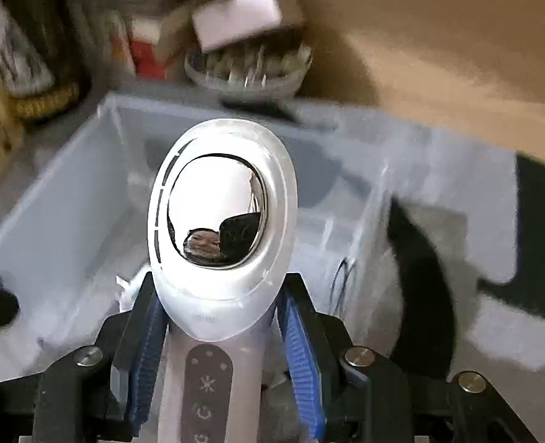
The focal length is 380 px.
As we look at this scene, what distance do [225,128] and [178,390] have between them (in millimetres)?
79

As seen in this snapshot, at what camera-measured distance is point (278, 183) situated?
0.326 ft

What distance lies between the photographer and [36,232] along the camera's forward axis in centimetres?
16.4

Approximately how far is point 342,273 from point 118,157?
0.153 m

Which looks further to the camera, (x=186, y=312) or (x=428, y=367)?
(x=428, y=367)

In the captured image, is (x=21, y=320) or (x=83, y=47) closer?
(x=21, y=320)

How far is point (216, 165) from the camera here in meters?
0.100

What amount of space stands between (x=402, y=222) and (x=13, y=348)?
0.842 feet

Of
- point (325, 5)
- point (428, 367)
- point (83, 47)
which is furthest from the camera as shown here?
point (325, 5)

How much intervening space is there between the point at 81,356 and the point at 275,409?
125mm

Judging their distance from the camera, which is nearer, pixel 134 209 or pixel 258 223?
pixel 258 223

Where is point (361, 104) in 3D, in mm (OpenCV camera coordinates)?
(89, -113, 356)

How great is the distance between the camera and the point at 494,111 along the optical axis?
0.993 feet

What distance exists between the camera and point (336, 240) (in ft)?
0.738

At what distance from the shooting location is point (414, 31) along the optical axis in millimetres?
284

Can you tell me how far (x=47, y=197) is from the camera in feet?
0.548

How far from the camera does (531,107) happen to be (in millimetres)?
281

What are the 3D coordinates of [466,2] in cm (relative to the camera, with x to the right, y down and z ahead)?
(16.6, -17.1, 24.5)

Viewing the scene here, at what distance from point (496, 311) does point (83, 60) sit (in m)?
0.354

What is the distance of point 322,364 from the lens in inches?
3.19

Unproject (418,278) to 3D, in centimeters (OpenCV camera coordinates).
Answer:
(9.0, 3.6, 22.0)

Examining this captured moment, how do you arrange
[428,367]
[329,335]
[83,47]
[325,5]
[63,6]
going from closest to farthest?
[329,335] < [428,367] < [63,6] < [83,47] < [325,5]

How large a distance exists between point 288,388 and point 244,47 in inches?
9.71
